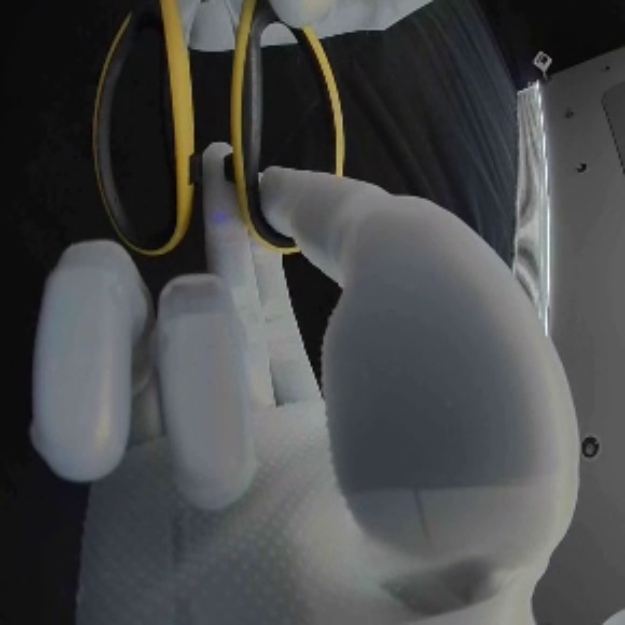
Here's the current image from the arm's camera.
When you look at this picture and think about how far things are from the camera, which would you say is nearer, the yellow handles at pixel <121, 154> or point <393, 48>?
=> yellow handles at pixel <121, 154>
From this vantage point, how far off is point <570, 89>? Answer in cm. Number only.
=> 142.9
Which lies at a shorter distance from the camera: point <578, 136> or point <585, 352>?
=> point <585, 352>
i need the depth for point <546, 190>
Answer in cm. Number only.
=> 141.7
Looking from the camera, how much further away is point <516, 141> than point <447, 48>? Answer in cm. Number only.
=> 68.0
